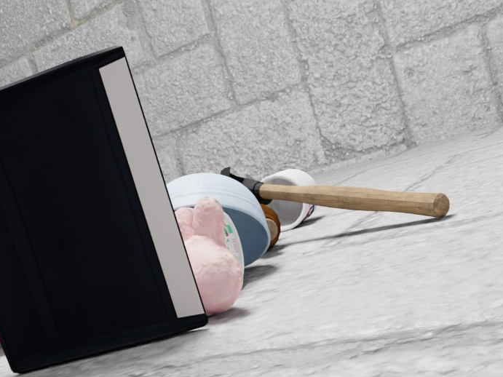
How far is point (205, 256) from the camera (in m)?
0.573
